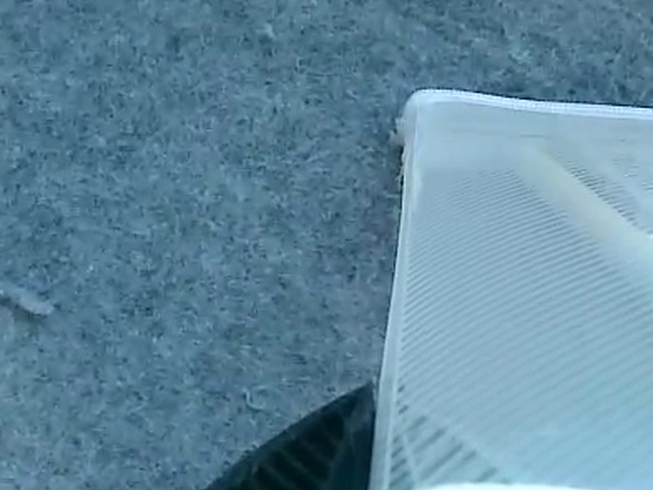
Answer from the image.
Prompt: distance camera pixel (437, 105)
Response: The depth is 26 centimeters.

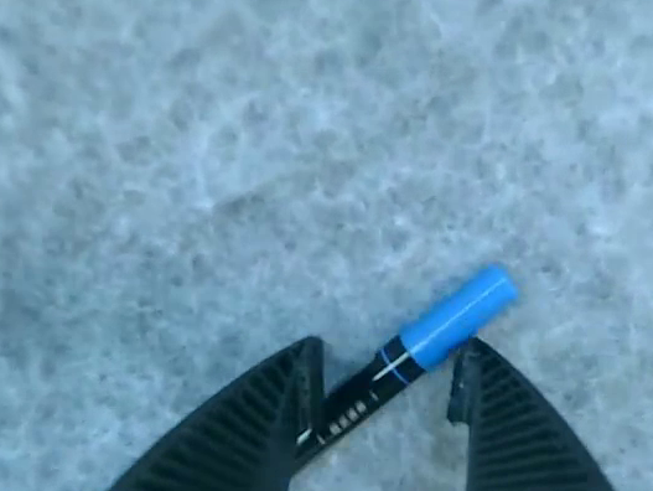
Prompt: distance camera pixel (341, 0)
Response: The depth is 9 centimeters.

